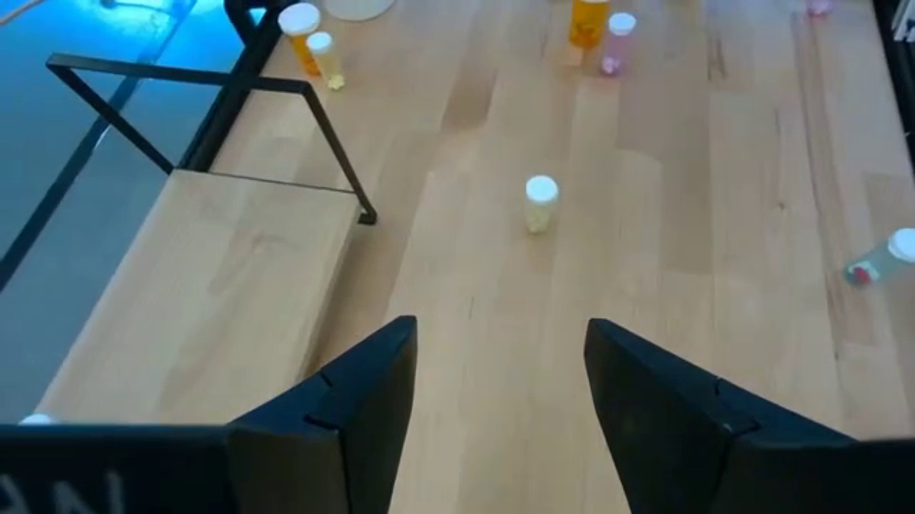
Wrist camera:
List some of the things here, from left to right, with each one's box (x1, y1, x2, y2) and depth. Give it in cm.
- wooden shelf: [39, 170, 359, 423]; 38.5 cm
- white round lid: [306, 31, 333, 54]; 49.6 cm
- small clear vial: [307, 31, 345, 91]; 49.5 cm
- small clear vial: [525, 176, 559, 234]; 39.1 cm
- white round lid: [526, 176, 559, 203]; 39.3 cm
- pink vial: [600, 13, 636, 76]; 47.0 cm
- white round lid: [608, 13, 636, 36]; 47.1 cm

